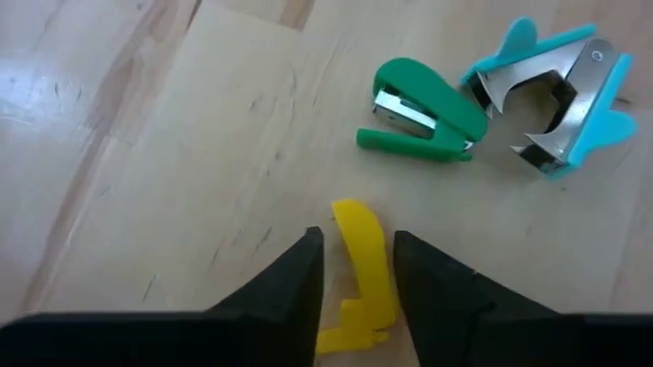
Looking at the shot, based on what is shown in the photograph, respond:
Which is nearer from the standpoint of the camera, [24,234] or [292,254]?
[292,254]

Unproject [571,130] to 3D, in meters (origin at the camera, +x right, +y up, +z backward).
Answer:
(0.071, 0.015, -0.095)

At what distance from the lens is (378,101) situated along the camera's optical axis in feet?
0.355

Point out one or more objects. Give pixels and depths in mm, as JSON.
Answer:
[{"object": "small yellow staple remover", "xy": [359, 267], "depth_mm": 107}]

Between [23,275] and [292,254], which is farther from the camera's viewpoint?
[23,275]

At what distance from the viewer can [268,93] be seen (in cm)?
12.4

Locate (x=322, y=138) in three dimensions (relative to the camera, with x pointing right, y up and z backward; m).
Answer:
(-0.001, 0.016, -0.120)

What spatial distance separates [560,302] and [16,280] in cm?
18.8

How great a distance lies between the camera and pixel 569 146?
93 millimetres

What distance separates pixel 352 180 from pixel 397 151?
1.8 centimetres

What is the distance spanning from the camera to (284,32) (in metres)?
0.128

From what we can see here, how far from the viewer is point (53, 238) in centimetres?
12.0

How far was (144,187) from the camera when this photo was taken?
12.1cm

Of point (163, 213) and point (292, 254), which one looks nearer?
point (292, 254)

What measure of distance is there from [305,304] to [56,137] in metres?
0.121

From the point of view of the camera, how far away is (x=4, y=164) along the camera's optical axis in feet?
0.411

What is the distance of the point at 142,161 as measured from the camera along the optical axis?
0.123 m

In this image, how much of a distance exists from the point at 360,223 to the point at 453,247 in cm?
3.3
